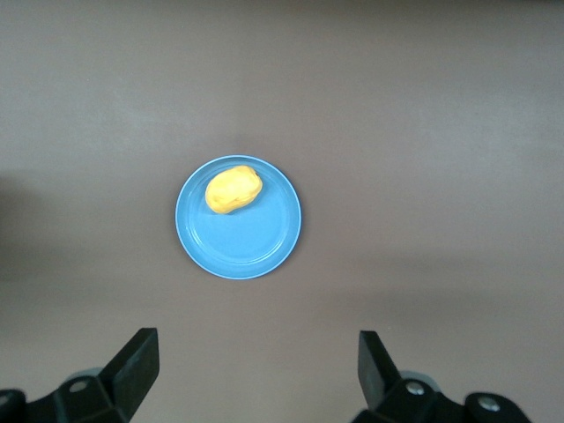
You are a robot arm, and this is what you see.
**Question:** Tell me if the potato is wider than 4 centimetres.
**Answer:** yes

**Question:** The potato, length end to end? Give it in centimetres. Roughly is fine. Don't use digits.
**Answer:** nine centimetres

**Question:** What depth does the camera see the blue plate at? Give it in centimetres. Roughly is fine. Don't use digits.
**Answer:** fifty-six centimetres

